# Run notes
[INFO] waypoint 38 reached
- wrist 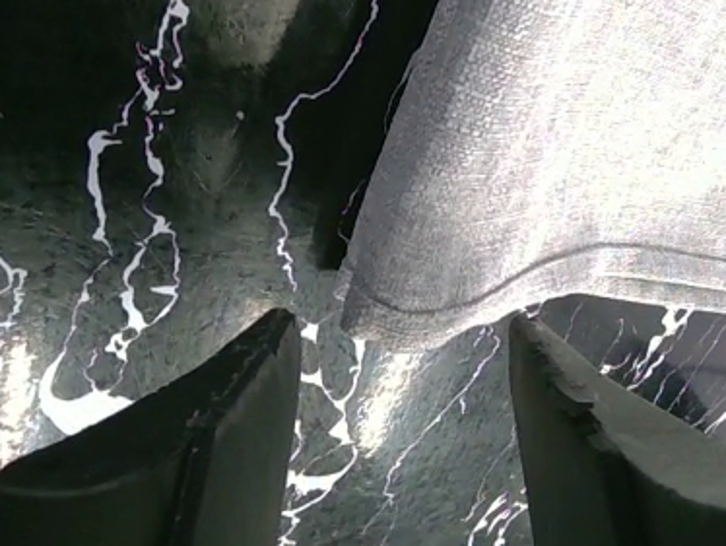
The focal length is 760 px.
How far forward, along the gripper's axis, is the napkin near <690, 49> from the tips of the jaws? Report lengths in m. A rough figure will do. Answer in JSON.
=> {"estimate_m": 0.08}
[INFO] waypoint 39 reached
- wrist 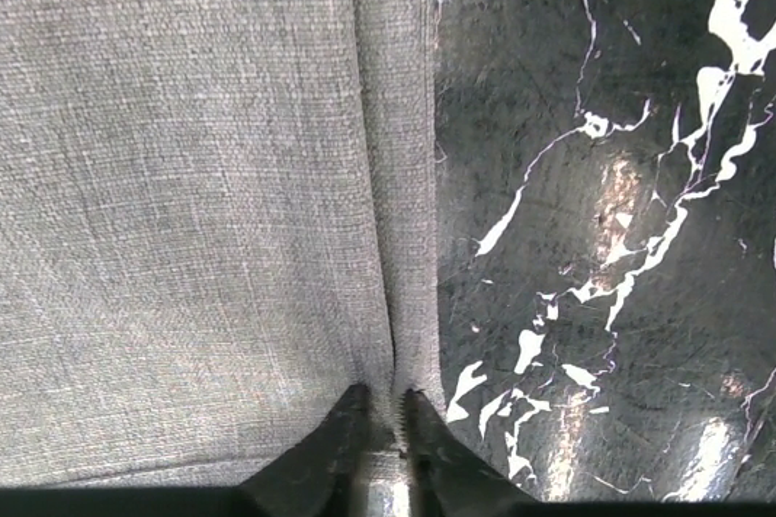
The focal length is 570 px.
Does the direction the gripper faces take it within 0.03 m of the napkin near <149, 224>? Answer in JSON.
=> {"estimate": false}
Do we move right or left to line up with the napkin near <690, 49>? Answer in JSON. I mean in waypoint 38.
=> {"estimate": "right"}
